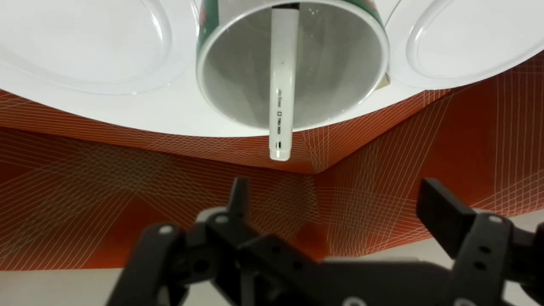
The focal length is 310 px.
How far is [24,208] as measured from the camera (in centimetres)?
81.3

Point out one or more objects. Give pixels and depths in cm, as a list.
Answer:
- marker [282,81]: 19.8 cm

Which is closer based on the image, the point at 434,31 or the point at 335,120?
the point at 335,120

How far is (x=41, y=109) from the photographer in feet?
2.603

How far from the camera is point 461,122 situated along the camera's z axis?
88.5 centimetres

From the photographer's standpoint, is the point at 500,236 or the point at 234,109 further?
the point at 234,109

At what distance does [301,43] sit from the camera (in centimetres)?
26.3

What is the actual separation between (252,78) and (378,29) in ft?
0.370

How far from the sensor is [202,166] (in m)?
1.119

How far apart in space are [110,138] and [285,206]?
2.206ft

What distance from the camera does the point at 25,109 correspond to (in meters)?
0.791

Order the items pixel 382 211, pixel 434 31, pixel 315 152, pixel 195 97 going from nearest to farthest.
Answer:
pixel 434 31
pixel 195 97
pixel 382 211
pixel 315 152

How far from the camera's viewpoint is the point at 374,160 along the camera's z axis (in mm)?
1116

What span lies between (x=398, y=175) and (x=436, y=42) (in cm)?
78.7

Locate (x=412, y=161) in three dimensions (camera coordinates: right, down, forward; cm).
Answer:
(44.0, 2.2, 99.0)

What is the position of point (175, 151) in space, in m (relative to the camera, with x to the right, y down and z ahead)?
(-0.338, -0.009, 1.071)

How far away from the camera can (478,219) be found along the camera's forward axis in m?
0.116

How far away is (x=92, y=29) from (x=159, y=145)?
814 millimetres
